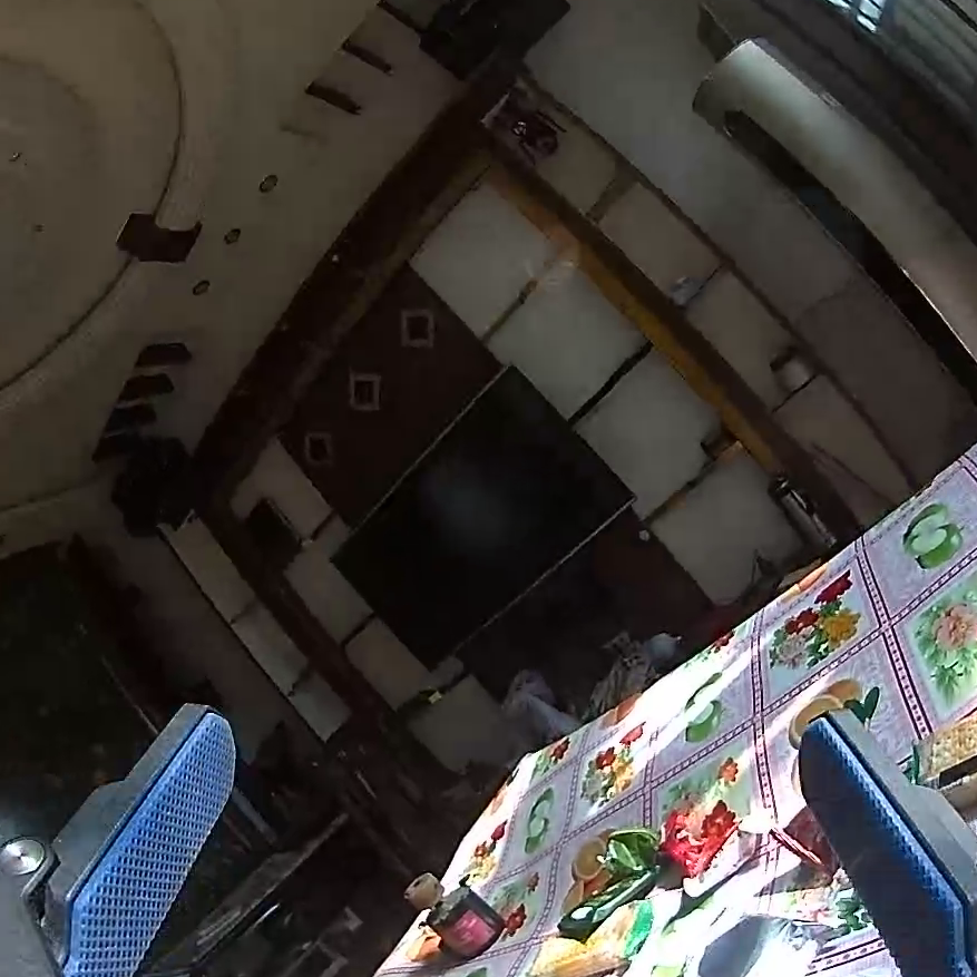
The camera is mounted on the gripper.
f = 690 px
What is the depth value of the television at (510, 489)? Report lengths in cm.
approx. 277.9 centimeters

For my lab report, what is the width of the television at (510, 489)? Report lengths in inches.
approx. 28.4 inches

